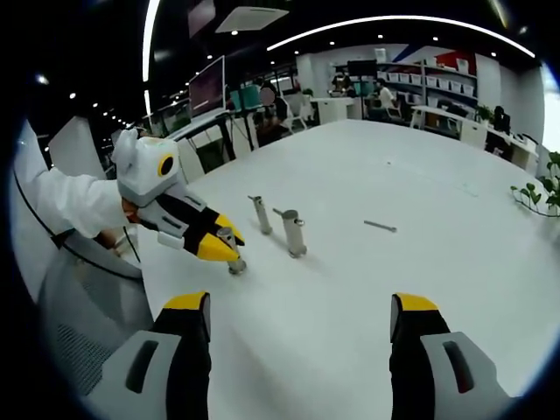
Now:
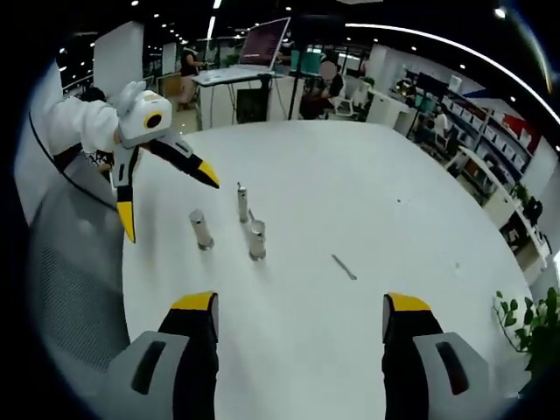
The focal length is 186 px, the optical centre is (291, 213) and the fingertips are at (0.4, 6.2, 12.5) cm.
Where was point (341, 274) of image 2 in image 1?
[382, 232]
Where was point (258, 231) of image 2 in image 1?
[293, 218]
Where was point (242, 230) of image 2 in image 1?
[271, 240]
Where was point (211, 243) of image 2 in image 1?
[243, 266]
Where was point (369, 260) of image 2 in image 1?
[396, 212]
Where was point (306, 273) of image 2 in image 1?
[352, 245]
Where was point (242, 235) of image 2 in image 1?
[274, 244]
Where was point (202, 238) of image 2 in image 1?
[233, 263]
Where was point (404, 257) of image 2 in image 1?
[422, 198]
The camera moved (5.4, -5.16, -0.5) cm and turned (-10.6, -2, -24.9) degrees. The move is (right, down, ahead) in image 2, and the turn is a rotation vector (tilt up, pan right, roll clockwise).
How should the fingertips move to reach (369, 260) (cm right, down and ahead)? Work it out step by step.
Match in image 1: (396, 212)
Lens distortion: noticeable, but triangulation still works here
With the camera's turn undone = (396, 212) rotated by (10.6, 2, 24.9) degrees = (402, 225)
Shift in y = 225 - 260 = -35 px
Pixels from centre = 225 - 213 = 12 px
Depth = (focal length × move down - pixels from centre × move ahead) / shift = (186 × (-5.16) - 12 × (-0.5)) / (-35) = (-959.76 - (-6)) / (-35) = -953.76 / (-35) = 27.3 cm
Right of the camera ≈ 12.4 cm
Down from the camera ≈ 7.4 cm
From the fingertips = (right, down, depth) - fingertips = (12.4, 7.4, 27.3) - (0.4, 6.2, 12.5) = (12.0, 1.2, 14.8) cm
Between the fingers? no
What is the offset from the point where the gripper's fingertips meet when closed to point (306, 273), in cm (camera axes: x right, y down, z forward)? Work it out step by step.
Match in image 1: (352, 245)
Lens distortion: small
With the camera's turn undone = (352, 245) rotated by (10.6, 2, 24.9) degrees = (346, 235)
Shift in x = 346 - 306 = 40 px
Pixels from centre = 346 - 291 = 55 px
Depth = (focal length × move right - pixels from centre × move ahead) / shift = (186 × 5.4 - 55 × (-0.5)) / 40 = (1004.4 - (-27.5)) / 40 = 1031.9 / 40 = 25.8 cm
Right of the camera ≈ 2.1 cm
Down from the camera ≈ 8.6 cm
From the fingertips = (right, down, depth) - fingertips = (2.1, 8.6, 25.8) - (0.4, 6.2, 12.5) = (1.7, 2.4, 13.3) cm
Between the fingers? no
